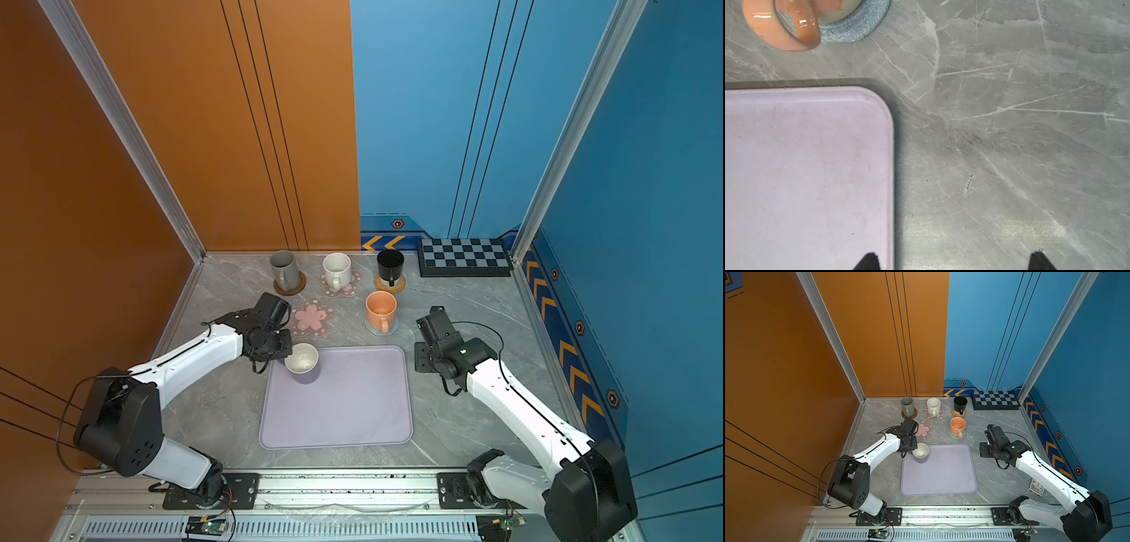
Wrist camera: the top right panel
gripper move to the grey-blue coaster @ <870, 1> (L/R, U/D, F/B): Left 2.8 inches / up 3.0 inches / forward 7.4 inches.
